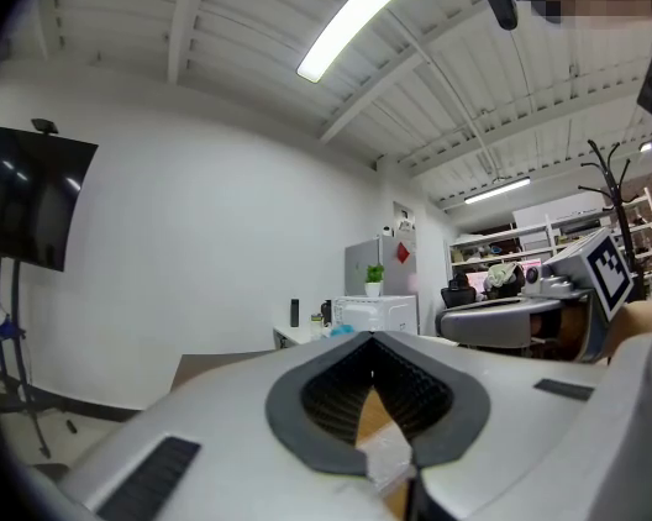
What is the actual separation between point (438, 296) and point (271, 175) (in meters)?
2.816

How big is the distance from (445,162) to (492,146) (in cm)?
64.1

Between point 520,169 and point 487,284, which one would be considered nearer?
point 487,284

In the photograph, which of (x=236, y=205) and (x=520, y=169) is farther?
(x=520, y=169)

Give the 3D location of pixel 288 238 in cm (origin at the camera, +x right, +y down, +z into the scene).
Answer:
(-31.8, -17.8, 157.0)

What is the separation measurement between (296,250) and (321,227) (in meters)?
0.334

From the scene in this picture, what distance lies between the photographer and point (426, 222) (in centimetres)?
252.0

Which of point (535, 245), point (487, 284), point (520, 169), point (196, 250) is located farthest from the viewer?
point (535, 245)

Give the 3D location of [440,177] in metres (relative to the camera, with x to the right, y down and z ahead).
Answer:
(1.821, -1.349, 2.463)

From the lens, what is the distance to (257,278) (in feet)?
4.619

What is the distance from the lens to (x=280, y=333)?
1.285 meters

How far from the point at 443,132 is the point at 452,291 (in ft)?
6.603

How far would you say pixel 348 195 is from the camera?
197.1cm

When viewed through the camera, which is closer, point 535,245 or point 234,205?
point 234,205

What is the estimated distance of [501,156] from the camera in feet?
5.496

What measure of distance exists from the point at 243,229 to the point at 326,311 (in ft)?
2.846

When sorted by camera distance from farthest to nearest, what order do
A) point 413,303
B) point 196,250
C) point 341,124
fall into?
point 341,124 → point 196,250 → point 413,303

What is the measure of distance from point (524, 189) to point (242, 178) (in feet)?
14.110

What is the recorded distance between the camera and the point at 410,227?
2.240 metres

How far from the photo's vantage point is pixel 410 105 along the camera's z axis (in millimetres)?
1376

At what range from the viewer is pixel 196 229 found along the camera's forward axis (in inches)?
47.67

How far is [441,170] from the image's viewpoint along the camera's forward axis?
7.582 feet

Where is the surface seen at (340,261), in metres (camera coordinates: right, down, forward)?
(0.137, 0.007, 1.825)
